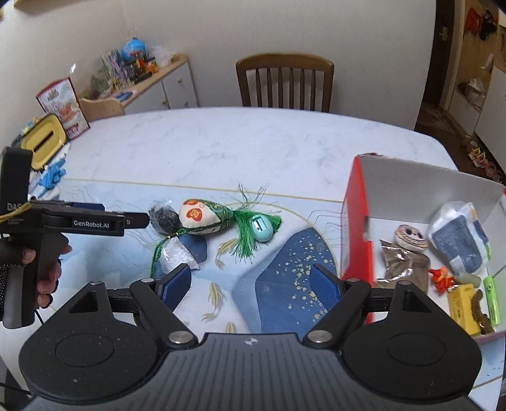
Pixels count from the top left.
**Imagine someone sliding the teal egg-shaped toy at pixel (261, 226) over to the red cardboard box at pixel (357, 221). Right or left, in the image?**
right

**Horizontally in the image, is the red cardboard box at pixel (357, 221) on the left or the right of the green tassel at pixel (245, 234)?**
right

**From what you can see, is the teal egg-shaped toy at pixel (261, 226) narrow enough to fit between fingers opened to 10 millimetres? True or false?**
False.

